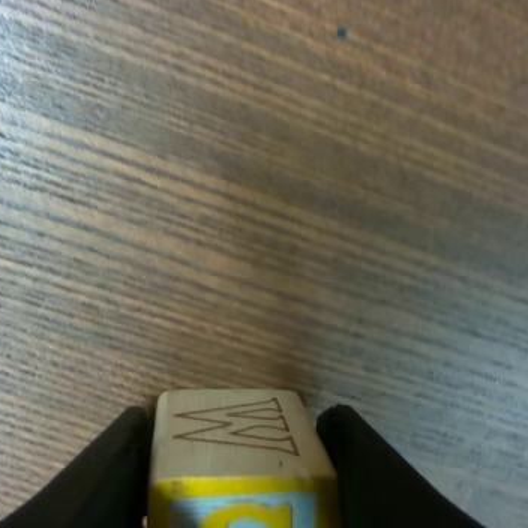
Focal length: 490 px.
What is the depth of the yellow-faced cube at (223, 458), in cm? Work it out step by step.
Actual size ≈ 2.8 cm
Edge pixels: (152, 458), (327, 458)
Size in pixels = 327 - 152 = 175 px
Distance = focal length × actual size / size in pixels = 490 × 2.8 / 175 = 7.8 cm
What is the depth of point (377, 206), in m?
0.10
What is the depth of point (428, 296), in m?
0.11
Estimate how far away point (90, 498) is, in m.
0.06
